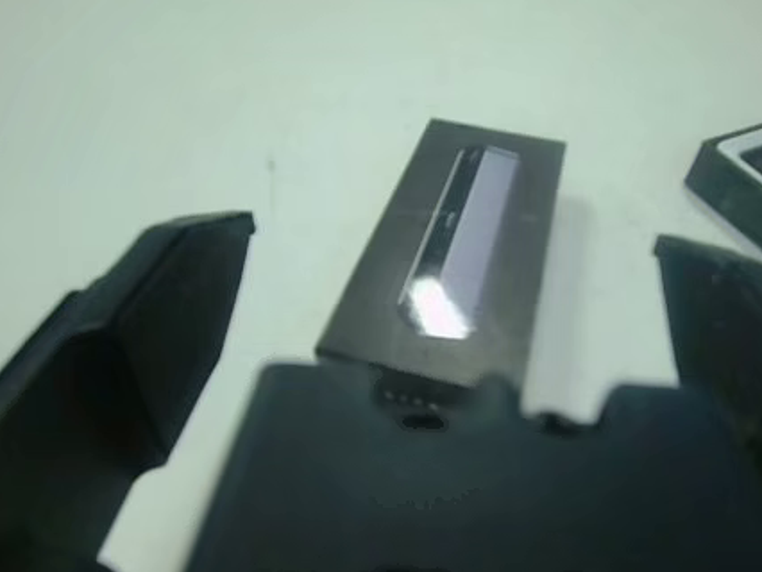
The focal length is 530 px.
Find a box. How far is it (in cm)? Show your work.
Position in the image: (437, 306)
Edge pixels: (364, 251), (540, 284)
Size in the image = sqrt((540 - 364)**2 + (284 - 251)**2) = 179 px
Physical size ~ 5.3 cm
Depth = focal length * physical size / size in the image = 530 * 5.3 / 179 = 15.7 cm
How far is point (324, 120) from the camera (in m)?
0.246
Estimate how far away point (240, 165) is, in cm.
22.1
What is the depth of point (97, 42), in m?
0.286
